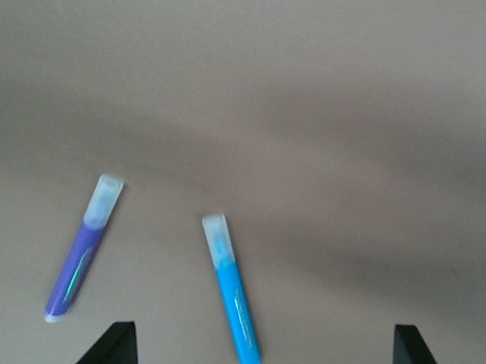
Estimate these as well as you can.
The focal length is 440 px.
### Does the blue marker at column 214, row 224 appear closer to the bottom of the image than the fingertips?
No.

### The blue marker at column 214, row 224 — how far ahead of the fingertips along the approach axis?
That'd be 132 millimetres.

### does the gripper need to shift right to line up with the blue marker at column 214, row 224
no

